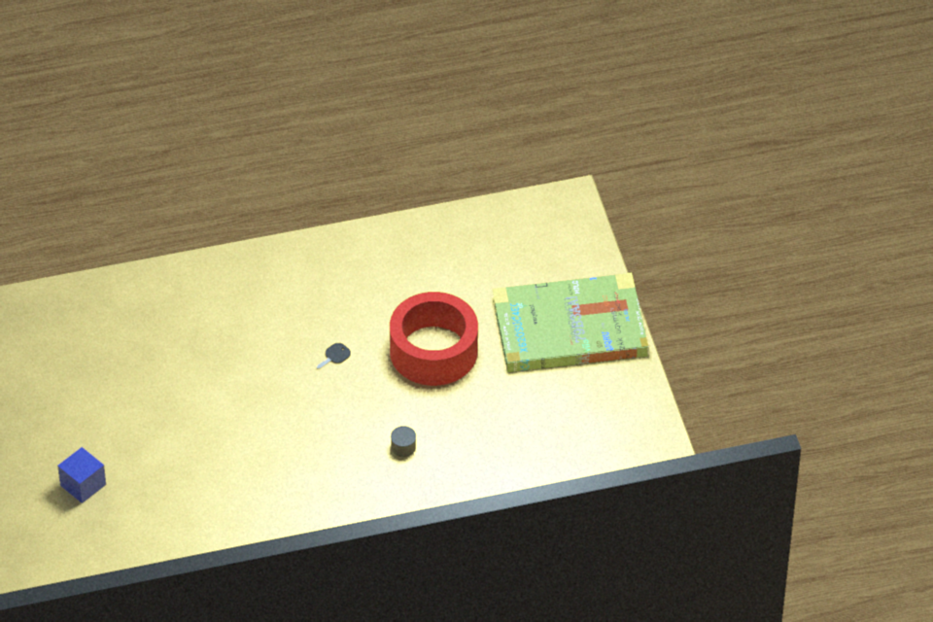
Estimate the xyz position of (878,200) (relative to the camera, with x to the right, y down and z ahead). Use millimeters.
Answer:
(610, -163, 5735)

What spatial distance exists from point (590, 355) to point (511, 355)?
94 millimetres

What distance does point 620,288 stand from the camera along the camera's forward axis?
15.302ft

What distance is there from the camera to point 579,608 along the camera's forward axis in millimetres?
4180

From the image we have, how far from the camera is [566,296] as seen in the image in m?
4.655

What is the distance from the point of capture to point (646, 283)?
5.630 m

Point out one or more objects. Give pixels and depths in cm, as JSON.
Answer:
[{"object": "cylinder", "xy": [403, 441], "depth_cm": 450.9}, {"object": "cube", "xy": [82, 474], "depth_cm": 445.4}]

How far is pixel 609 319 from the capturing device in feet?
15.199

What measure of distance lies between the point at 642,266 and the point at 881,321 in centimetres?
35.6

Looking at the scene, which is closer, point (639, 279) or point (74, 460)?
point (74, 460)

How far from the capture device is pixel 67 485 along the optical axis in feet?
14.683

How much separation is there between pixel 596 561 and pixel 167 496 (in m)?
0.606

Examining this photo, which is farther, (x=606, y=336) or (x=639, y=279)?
(x=639, y=279)

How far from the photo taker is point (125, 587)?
155.44 inches

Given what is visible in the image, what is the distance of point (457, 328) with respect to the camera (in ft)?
15.199

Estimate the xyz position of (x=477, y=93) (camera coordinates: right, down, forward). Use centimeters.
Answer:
(1.7, -32.9, 587.4)

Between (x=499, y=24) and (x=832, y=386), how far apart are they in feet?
2.812

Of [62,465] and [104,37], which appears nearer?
[62,465]
